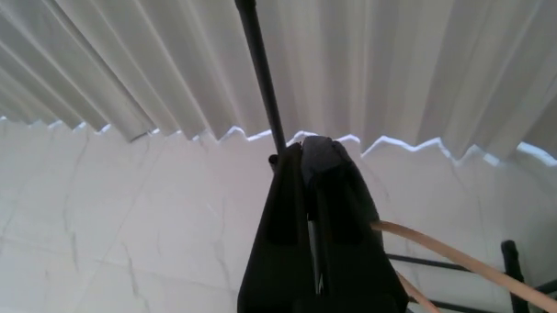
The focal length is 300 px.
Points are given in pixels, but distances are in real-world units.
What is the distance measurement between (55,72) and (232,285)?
1.376 metres

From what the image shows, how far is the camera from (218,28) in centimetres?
114.7

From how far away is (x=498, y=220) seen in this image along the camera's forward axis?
1183 mm

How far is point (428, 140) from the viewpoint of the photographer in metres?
1.404

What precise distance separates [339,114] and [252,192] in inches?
22.06

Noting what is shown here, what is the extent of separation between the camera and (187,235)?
1379 millimetres

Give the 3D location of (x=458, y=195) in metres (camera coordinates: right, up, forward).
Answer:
(0.773, -0.170, 1.270)

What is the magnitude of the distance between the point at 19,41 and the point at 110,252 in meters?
1.055

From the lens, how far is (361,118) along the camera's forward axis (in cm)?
133.8

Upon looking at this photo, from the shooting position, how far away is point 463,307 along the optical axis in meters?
1.031

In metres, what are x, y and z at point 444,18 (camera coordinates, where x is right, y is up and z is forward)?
(0.512, 0.425, 0.915)

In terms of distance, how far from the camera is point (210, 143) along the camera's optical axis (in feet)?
5.495

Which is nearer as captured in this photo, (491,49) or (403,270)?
(491,49)

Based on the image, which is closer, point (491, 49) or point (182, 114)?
point (491, 49)

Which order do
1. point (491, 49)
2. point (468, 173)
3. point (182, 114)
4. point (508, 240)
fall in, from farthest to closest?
point (182, 114) > point (468, 173) > point (508, 240) > point (491, 49)

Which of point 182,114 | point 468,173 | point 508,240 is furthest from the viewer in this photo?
point 182,114

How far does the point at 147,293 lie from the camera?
49.16 inches

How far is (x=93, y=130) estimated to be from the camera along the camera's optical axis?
6.211 ft

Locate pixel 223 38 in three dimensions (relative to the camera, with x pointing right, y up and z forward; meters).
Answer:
(-0.216, 0.470, 1.180)

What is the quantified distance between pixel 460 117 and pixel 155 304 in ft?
4.843

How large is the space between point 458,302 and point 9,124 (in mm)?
2820

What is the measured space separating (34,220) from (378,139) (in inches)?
72.72

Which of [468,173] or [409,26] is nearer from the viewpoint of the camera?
[409,26]
